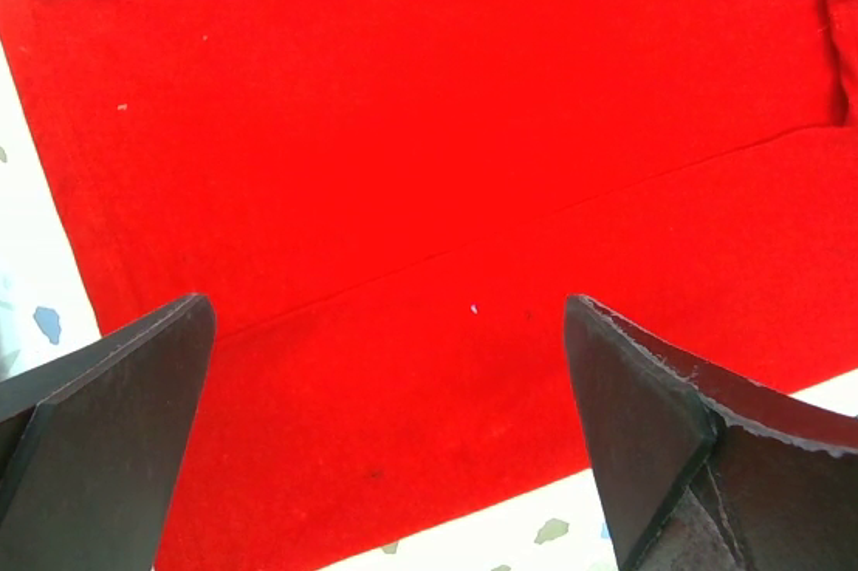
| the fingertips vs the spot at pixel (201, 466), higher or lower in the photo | higher |
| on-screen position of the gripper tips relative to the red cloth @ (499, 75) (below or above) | below |
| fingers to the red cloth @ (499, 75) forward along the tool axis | 17.3 cm |
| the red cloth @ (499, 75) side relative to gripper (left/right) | right |
